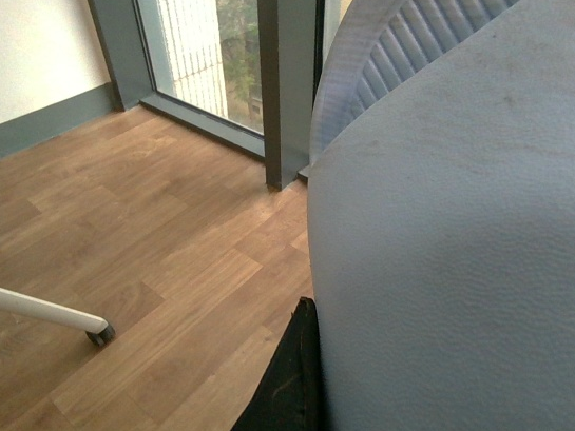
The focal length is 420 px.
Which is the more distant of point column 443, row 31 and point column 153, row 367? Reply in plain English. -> Point column 153, row 367 is deeper.
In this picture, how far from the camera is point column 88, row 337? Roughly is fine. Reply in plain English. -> 85 centimeters from the camera.
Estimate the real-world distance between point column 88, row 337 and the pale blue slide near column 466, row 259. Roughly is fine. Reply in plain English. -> Just about 92 centimeters.
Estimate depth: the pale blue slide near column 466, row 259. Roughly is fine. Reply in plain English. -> 7 centimeters, roughly.
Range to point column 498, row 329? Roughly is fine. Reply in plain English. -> It's about 6 centimeters away.
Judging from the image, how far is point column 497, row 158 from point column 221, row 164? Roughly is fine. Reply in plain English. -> Around 128 centimeters, point to point.
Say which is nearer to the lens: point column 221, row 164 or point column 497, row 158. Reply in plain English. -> The closer one is point column 497, row 158.
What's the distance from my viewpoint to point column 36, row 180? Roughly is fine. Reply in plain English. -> It's roughly 127 centimeters from the lens.
